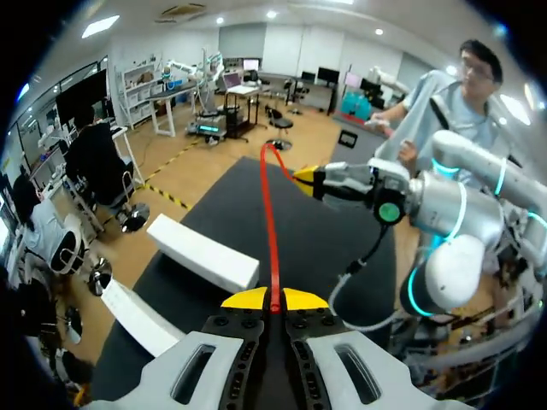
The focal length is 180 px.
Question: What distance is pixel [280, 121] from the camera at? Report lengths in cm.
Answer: 205.5 cm.

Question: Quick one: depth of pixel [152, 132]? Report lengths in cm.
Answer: About 260.2 cm.

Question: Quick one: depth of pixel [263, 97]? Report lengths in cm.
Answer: Estimated at 406.1 cm.

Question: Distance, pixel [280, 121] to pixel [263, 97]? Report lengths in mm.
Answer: It comes to 2761 mm.

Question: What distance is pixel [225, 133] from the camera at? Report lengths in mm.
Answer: Somewhere near 2420 mm.

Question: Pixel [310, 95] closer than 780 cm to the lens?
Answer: Yes.

